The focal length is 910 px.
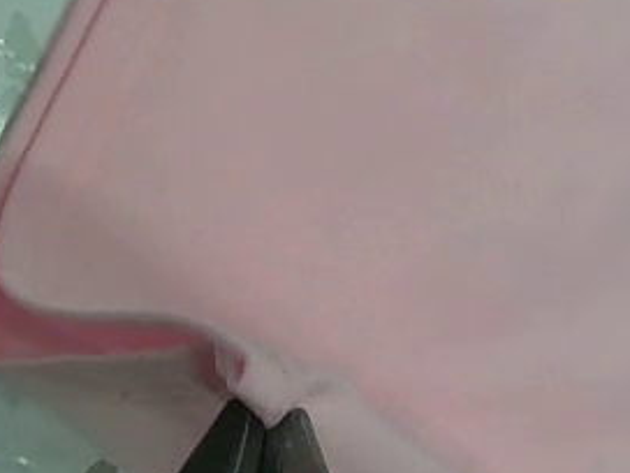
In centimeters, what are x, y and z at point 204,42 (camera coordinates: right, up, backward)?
(-2.7, 4.7, -22.3)

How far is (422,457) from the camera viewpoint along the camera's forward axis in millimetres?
278

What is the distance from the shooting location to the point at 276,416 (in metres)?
0.131

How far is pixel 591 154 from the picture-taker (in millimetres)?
327

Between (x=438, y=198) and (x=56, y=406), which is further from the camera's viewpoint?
(x=438, y=198)

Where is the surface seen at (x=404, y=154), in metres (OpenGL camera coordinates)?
(0.026, 0.024, -0.268)

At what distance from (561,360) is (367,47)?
0.464ft

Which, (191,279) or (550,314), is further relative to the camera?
(550,314)

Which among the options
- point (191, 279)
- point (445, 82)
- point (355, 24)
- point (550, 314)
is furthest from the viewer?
point (550, 314)

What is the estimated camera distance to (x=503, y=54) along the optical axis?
0.292 meters

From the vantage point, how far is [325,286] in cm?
25.4

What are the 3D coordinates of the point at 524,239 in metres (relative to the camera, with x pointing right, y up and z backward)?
(0.071, -0.001, -0.306)

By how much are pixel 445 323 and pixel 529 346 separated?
45 mm

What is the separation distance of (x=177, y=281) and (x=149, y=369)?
0.097 feet

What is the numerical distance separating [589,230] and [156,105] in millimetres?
181

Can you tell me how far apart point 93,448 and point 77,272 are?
43 millimetres

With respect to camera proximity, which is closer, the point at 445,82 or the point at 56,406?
the point at 56,406

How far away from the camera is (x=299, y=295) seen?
249mm

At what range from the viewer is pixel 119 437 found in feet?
0.709

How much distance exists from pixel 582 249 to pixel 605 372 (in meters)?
0.052

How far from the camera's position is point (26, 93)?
196mm

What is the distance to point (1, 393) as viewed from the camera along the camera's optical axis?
0.647 feet

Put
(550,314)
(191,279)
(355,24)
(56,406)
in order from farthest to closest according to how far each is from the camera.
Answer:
1. (550,314)
2. (355,24)
3. (191,279)
4. (56,406)
